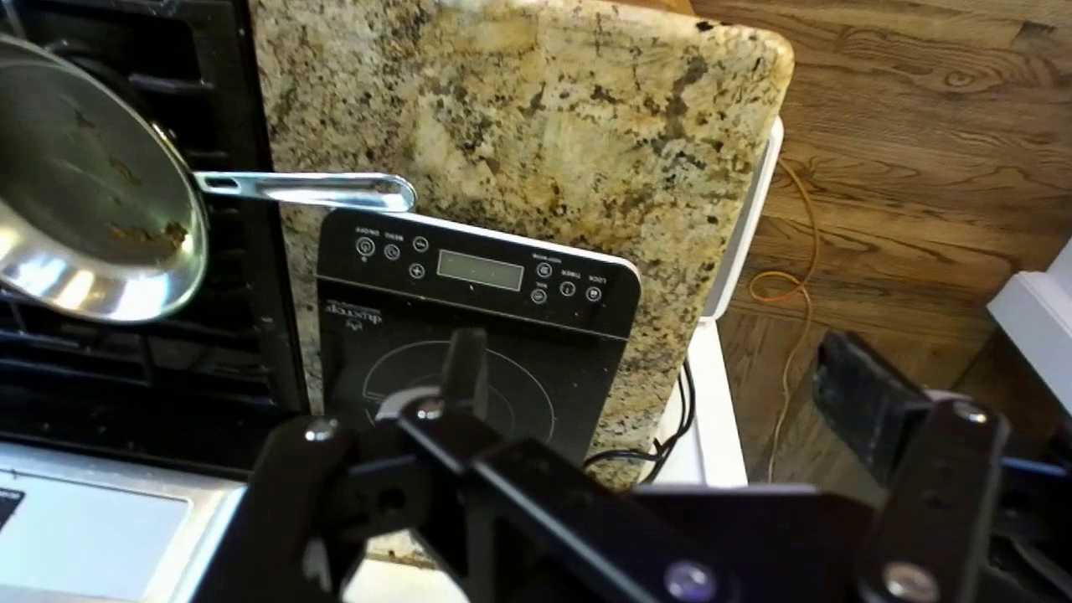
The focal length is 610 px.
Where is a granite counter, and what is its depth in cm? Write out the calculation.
Pixel: (537, 126)
Edge pixels: (261, 83), (723, 255)
Apparent span = √((723 − 261)² + (255 − 83)²) = 493 px
Real span ≈ 43.4 cm
Depth = focal length × real span ÷ apparent span = 610 × 43.4 ÷ 493 = 53.7 cm
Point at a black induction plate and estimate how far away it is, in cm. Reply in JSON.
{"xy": [477, 292], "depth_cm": 55.7}
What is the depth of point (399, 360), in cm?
61.1
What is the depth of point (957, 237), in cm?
161.5
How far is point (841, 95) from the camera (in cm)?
143.2
